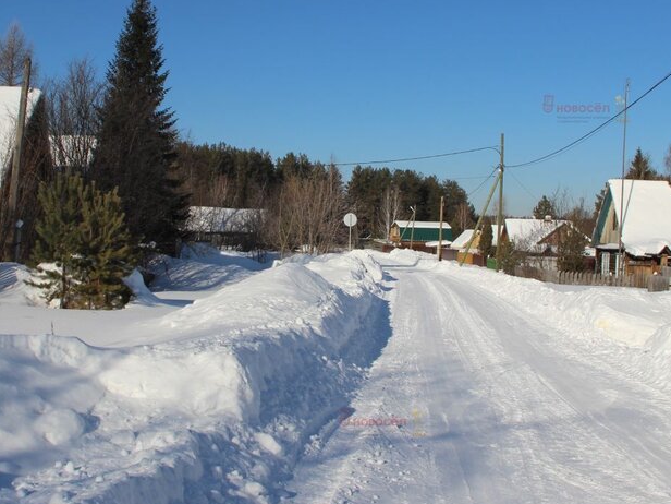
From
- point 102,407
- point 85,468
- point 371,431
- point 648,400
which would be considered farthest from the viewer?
point 648,400

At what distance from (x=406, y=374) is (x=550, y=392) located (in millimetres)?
2136

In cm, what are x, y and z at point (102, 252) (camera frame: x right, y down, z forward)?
(-496, 1, 1472)

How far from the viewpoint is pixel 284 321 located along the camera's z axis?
38.1 ft

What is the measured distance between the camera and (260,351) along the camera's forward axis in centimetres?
839

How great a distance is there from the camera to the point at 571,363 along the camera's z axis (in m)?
12.4

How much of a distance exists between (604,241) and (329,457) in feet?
139

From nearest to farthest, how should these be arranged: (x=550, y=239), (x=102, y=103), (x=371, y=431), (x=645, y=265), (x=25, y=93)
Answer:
(x=371, y=431) → (x=25, y=93) → (x=102, y=103) → (x=645, y=265) → (x=550, y=239)

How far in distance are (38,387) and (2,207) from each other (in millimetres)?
17139

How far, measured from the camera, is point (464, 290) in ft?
98.9

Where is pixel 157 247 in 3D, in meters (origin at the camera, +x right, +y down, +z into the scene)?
(-6.85, -0.19, 26.59)

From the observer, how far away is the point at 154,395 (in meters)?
6.74

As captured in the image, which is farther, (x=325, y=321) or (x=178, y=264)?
(x=178, y=264)

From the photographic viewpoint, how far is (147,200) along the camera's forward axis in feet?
80.3

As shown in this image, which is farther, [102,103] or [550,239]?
[550,239]

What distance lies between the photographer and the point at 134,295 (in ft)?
52.0

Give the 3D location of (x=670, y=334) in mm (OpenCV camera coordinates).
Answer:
(6030, 1478, 13035)

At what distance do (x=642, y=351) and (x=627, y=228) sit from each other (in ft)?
91.3

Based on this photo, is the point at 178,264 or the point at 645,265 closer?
the point at 178,264

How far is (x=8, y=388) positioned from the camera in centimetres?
584

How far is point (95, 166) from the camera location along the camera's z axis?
2340 cm

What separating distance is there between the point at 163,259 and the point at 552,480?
2278 cm

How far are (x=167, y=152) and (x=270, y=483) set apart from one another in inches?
1012
